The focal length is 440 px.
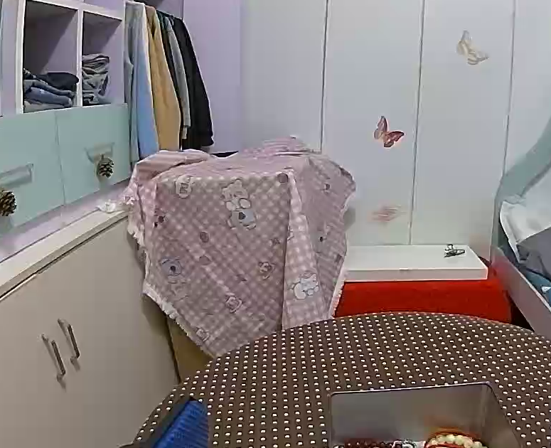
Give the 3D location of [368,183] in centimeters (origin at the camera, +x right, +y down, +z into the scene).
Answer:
(38.2, -17.3, 179.8)

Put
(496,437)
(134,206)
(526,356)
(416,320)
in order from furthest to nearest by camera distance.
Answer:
(134,206) → (416,320) → (526,356) → (496,437)

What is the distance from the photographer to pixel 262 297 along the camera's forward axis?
1181 millimetres

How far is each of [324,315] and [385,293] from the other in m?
0.499

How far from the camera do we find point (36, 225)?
909 mm

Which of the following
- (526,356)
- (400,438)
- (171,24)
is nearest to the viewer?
(400,438)

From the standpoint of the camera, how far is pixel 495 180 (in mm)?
1700

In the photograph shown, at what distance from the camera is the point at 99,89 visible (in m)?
1.228

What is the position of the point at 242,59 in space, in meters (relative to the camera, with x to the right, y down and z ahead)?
(-0.160, -0.679, 1.743)

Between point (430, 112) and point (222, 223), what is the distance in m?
1.020

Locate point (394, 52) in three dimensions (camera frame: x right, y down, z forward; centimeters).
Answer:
(44.8, -70.3, 164.6)

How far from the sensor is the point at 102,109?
45.20 inches

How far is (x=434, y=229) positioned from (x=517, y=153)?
0.497m

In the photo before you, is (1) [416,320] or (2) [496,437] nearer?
(2) [496,437]

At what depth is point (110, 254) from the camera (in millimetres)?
1057

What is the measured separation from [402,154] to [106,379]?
54.29 inches

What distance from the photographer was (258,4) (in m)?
1.675

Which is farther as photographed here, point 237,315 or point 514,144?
point 514,144

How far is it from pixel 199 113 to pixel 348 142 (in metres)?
0.611

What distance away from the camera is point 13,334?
68.5 cm

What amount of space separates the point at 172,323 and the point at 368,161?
39.73 inches

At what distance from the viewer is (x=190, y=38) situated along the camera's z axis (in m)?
1.663

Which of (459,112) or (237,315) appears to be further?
(459,112)
